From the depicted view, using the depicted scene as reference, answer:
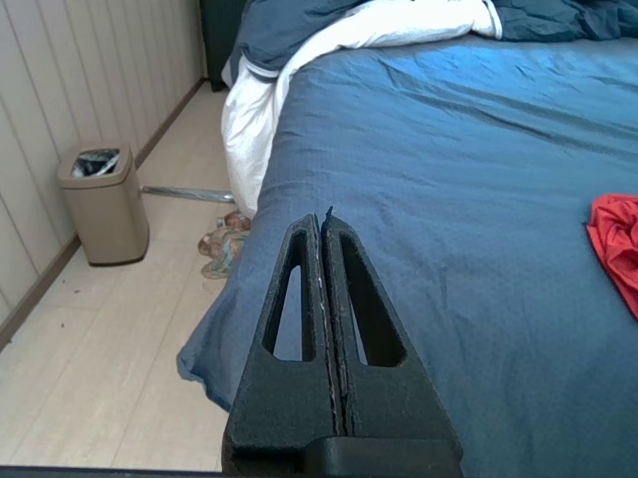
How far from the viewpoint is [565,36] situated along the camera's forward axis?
3.234ft

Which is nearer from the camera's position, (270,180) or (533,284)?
(533,284)

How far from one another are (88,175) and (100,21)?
1.603ft

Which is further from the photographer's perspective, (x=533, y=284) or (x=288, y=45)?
(x=288, y=45)

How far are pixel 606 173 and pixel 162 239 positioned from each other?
40.48 inches

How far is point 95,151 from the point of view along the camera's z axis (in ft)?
3.48

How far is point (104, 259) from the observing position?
3.596 feet

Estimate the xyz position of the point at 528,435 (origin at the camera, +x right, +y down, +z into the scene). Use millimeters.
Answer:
(186, 176, 399)

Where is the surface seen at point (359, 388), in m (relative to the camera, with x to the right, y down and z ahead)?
(0.007, 0.026, 0.075)

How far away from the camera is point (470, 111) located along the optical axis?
659 mm

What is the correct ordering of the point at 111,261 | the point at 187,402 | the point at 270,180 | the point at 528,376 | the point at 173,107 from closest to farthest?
the point at 528,376 → the point at 270,180 → the point at 187,402 → the point at 111,261 → the point at 173,107

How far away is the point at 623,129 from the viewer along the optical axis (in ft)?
2.03

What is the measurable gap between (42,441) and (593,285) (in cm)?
89.6

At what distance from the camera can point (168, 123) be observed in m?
1.71

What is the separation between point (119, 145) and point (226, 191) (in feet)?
1.25

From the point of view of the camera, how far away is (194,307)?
1.02 meters

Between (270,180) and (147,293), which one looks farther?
(147,293)

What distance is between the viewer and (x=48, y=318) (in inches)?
37.63

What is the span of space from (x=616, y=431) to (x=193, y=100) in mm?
1906

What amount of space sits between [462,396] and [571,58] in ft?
2.59

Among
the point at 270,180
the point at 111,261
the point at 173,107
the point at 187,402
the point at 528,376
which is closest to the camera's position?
the point at 528,376

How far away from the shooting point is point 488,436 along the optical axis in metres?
0.40

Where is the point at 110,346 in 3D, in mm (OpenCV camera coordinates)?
(-460, 237, 912)
